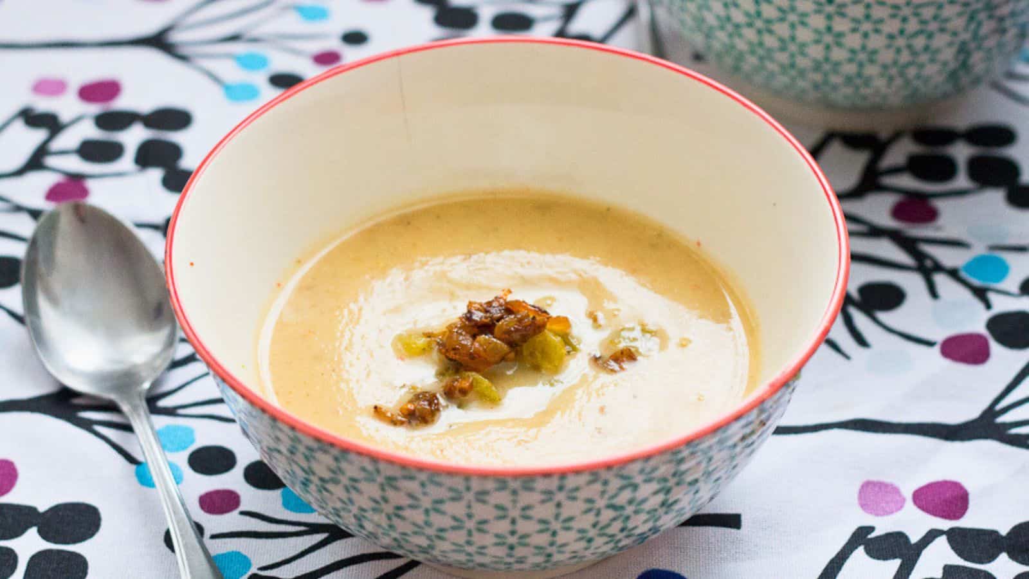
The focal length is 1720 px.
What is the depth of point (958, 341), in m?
0.406
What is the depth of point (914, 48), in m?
0.431
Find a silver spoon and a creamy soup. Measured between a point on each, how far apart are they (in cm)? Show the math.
Silver spoon: at (108, 336), depth ≈ 39.5 cm
Creamy soup: at (541, 271), depth ≈ 39.3 cm
Difference in the image plane ≈ 10.0 cm
Depth difference = 39.5 - 39.3 = 0.2 cm
Straight-line distance = sqrt(difference in the image plane^2 + depth difference^2) = sqrt(10.0^2 + 0.2^2) = 10.0 cm
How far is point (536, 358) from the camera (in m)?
0.362
